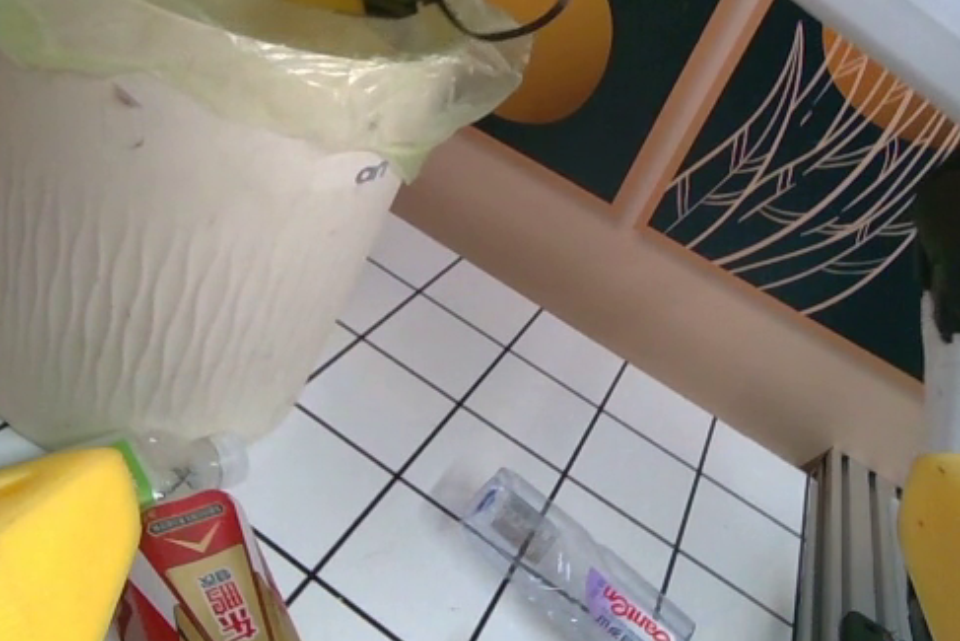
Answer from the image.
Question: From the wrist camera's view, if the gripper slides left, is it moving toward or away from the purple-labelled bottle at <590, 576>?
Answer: Away from

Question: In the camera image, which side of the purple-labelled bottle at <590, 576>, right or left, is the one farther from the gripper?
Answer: Right

